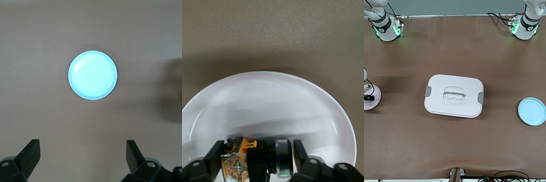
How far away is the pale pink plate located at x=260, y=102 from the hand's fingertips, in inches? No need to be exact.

2

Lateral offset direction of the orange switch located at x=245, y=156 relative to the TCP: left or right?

left

